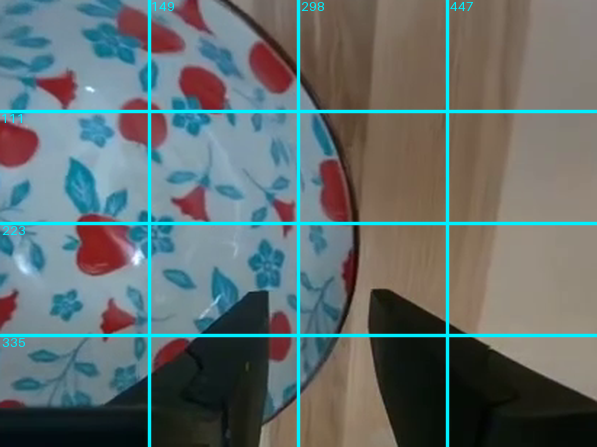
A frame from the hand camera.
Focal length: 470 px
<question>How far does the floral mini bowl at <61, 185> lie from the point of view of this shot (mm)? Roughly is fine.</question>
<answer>140 millimeters</answer>
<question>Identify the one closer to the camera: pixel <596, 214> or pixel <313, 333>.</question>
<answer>Pixel <313, 333></answer>
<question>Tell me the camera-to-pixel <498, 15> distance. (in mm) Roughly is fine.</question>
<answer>135 millimeters</answer>
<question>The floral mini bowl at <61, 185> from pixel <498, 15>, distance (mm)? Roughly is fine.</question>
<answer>136 millimeters</answer>
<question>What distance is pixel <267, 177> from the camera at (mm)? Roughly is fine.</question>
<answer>130 millimeters</answer>
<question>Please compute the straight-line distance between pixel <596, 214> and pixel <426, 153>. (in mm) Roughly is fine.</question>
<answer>57 millimeters</answer>
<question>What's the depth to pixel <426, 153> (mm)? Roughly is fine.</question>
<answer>146 millimeters</answer>
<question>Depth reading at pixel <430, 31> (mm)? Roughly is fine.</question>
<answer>136 millimeters</answer>
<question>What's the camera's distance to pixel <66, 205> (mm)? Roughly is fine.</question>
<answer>142 millimeters</answer>
